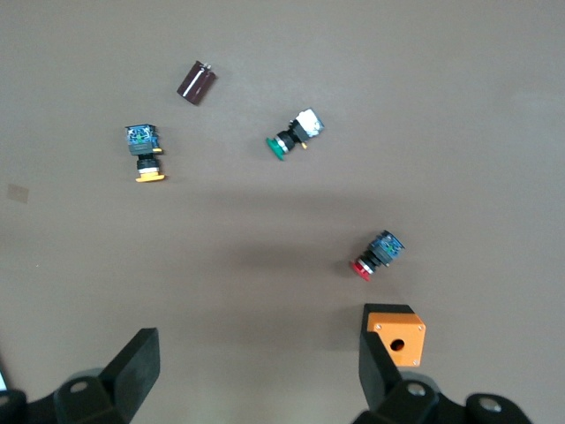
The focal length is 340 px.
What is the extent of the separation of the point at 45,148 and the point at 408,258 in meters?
0.573

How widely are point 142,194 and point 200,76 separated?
0.194 meters

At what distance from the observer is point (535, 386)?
603 mm

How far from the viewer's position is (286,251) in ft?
1.761

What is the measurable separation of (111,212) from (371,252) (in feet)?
1.317

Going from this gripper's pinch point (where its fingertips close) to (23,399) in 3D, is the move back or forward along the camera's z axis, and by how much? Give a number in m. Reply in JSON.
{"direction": "back", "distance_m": 0.036}

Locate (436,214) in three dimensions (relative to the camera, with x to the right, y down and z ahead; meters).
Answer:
(0.236, 0.001, 0.529)

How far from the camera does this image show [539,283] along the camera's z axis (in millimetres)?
559

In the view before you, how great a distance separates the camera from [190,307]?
1.817 ft

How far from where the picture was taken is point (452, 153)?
50.9 cm

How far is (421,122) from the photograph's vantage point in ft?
1.634

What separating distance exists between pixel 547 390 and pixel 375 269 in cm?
39.8

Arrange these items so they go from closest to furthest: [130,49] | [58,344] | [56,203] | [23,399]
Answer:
[23,399] < [130,49] < [56,203] < [58,344]

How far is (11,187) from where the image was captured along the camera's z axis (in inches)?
19.86

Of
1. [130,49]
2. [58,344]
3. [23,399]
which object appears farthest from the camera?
[58,344]

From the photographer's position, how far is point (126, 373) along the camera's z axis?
4.66 inches

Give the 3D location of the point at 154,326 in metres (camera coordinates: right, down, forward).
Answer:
(-0.214, 0.186, 0.560)

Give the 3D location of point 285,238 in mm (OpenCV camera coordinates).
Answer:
(1, 38, 532)

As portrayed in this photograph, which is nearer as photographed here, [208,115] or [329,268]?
[208,115]

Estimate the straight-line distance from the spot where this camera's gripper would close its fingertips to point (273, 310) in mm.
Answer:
407

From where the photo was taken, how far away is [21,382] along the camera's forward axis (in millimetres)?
576

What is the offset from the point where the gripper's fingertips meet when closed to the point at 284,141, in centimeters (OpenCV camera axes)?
(1.1, -15.9, 31.0)

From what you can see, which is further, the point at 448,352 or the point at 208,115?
the point at 448,352

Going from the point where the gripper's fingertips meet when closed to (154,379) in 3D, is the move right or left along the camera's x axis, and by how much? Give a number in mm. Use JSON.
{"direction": "left", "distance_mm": 46}

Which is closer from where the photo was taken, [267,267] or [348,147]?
[348,147]

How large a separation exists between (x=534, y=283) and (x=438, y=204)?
0.220 m

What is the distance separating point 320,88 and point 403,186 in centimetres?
19.1
